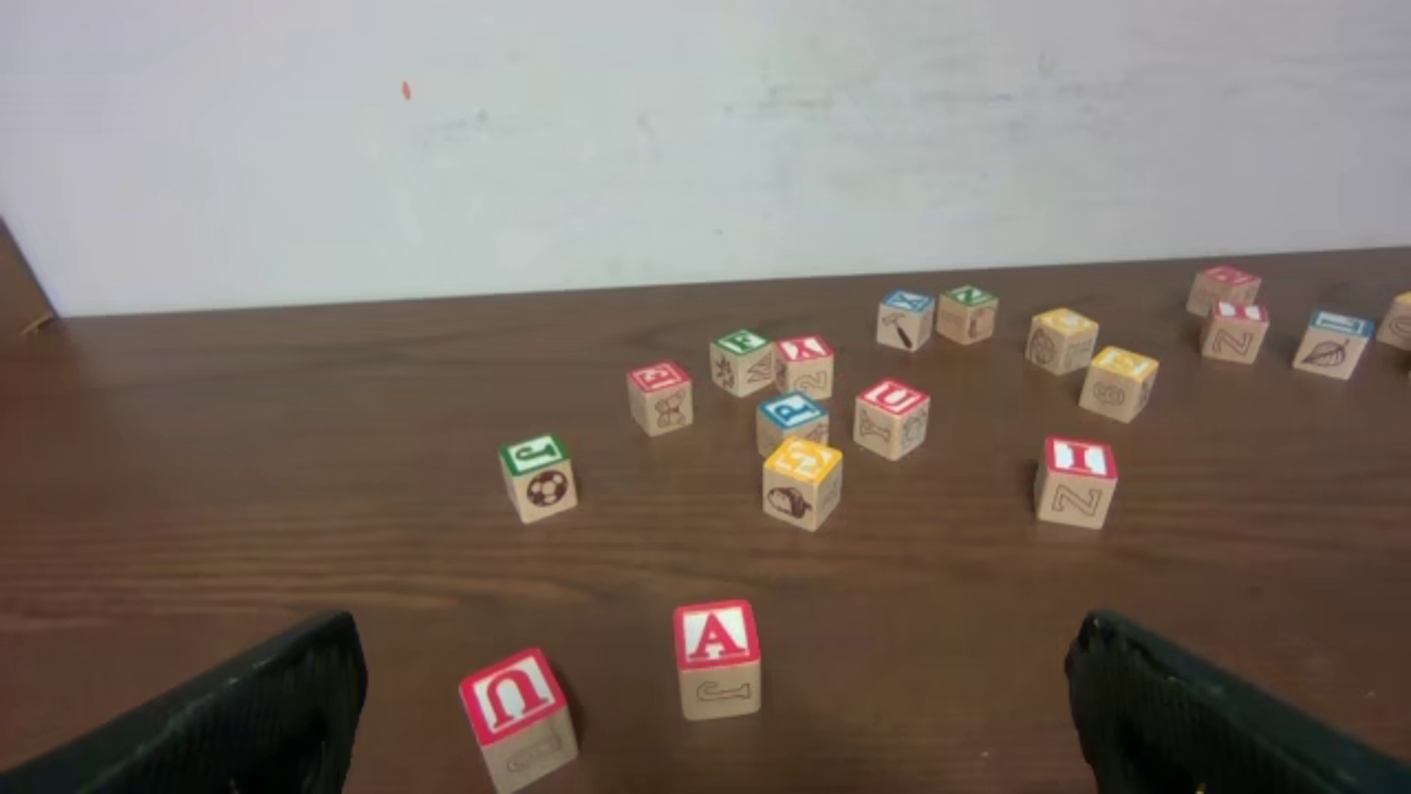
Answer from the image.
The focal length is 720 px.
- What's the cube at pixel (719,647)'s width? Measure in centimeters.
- 3.0 cm.
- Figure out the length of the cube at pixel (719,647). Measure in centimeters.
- 4.3 cm.
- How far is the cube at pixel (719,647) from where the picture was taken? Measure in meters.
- 0.260 m.
